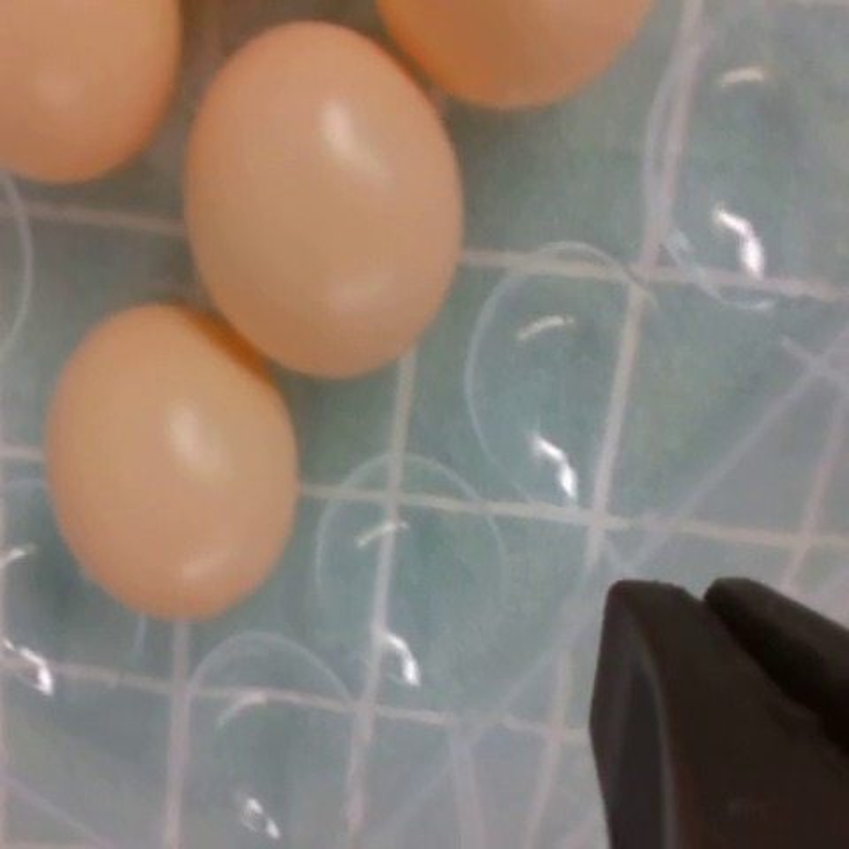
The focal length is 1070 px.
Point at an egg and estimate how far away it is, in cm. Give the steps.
Pixel: (324, 202)
Edge pixels: (186, 199), (462, 199)
Apparent size = 462 - 186 = 276 px
Actual size ≈ 4.1 cm
Depth = focal length · actual size / apparent size = 1070 · 4.1 / 276 = 15.9 cm
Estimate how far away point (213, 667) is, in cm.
22.9
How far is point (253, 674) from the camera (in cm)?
22.8
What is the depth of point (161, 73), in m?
0.158
